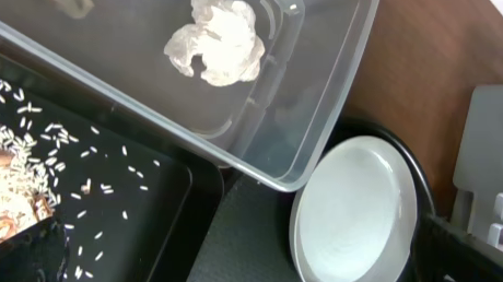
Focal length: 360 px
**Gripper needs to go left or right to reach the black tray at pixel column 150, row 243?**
left

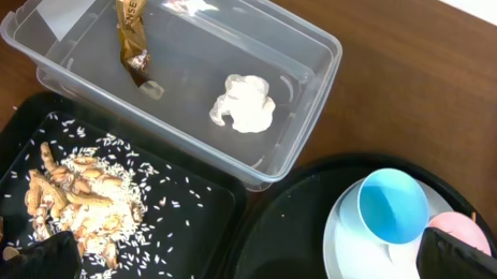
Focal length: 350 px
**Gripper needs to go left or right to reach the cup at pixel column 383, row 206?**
right

